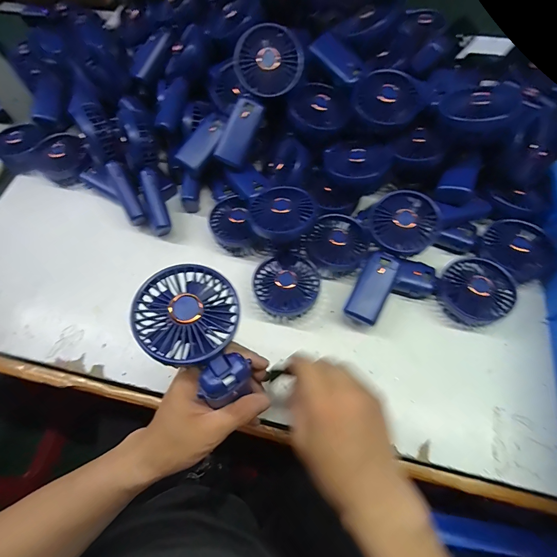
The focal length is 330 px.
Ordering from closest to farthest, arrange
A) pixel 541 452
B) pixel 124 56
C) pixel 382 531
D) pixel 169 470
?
pixel 382 531
pixel 169 470
pixel 541 452
pixel 124 56

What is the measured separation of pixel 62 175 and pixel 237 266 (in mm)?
348

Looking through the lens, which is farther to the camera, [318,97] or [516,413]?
[318,97]

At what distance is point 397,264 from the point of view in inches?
16.31

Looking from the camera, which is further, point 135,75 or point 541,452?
point 135,75

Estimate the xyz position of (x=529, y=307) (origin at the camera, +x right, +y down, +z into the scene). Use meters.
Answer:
(0.332, 0.038, 0.436)

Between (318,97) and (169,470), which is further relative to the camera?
(318,97)

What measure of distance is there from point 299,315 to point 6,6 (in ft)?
4.25

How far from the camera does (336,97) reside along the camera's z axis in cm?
45.8

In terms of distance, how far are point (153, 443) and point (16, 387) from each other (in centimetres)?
85.0

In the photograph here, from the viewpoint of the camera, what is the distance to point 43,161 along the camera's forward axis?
55.5 centimetres

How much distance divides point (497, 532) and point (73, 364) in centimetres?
65.0

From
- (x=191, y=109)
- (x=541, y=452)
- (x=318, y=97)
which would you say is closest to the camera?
(x=541, y=452)

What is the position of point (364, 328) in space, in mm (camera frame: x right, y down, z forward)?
(114, 67, 436)

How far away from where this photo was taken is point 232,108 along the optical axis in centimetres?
45.6

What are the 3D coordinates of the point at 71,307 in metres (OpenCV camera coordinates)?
(-0.292, 0.041, 0.464)

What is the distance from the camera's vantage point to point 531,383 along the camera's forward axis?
0.40 m

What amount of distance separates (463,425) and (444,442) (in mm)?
33

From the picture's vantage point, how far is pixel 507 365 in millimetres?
412

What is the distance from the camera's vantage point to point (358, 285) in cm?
41.9

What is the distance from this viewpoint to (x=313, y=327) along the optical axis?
0.44m

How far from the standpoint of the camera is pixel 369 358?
1.381 feet

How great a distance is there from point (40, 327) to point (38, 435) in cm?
77.2
